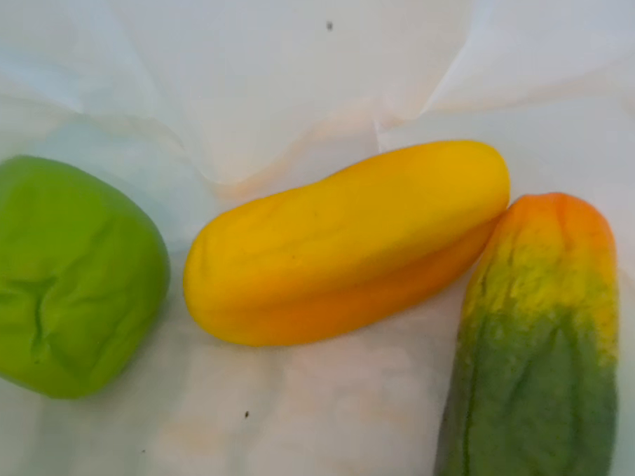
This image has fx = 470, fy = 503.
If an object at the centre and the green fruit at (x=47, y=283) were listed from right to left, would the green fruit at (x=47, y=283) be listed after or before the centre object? after
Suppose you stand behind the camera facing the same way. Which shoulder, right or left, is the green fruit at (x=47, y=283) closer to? left
